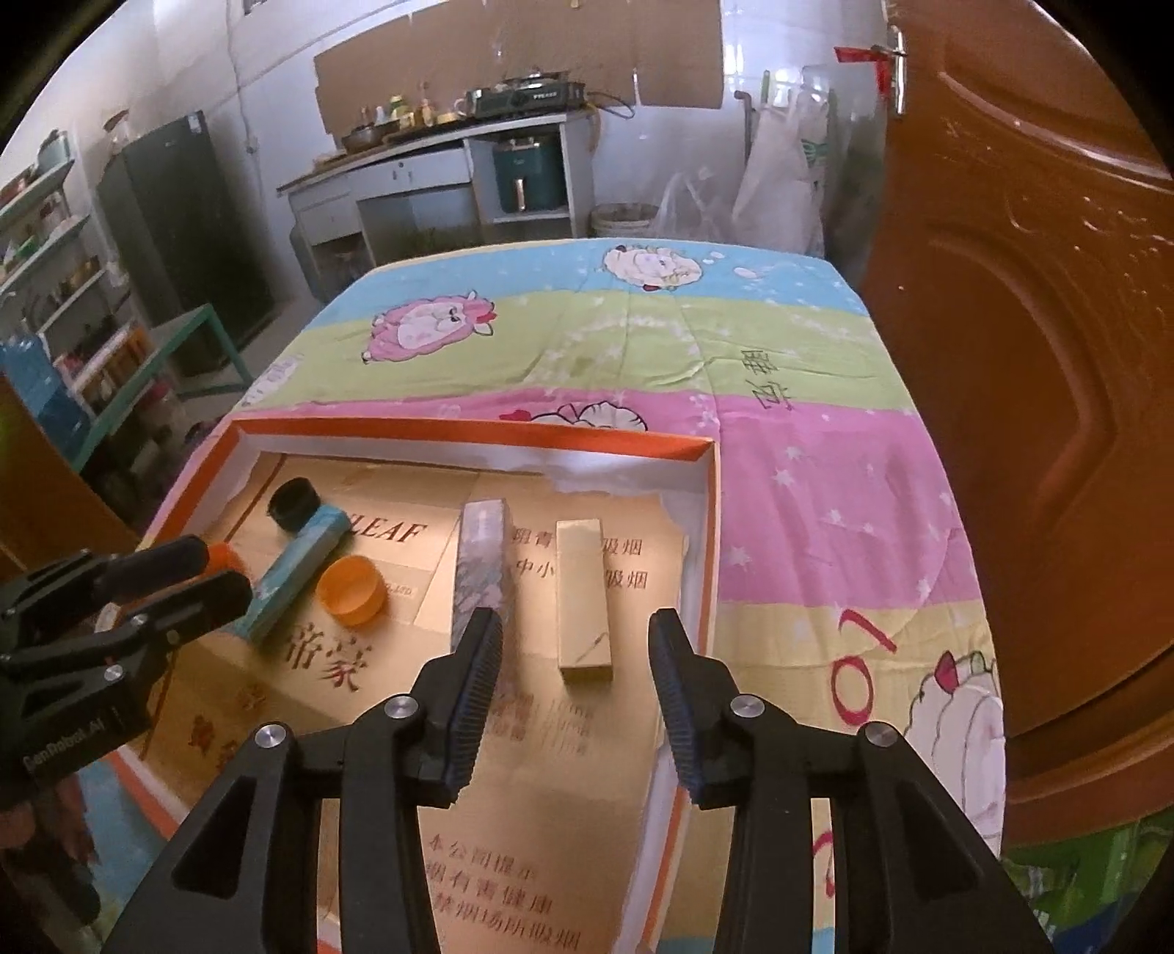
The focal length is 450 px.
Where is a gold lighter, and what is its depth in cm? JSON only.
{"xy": [584, 610], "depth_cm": 15.3}
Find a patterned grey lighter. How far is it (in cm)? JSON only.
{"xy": [481, 566], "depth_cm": 16.4}
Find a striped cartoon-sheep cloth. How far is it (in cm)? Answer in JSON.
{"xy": [661, 346], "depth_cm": 27.9}
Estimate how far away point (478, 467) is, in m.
0.220
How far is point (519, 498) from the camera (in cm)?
20.7
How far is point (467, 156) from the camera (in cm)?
112.3
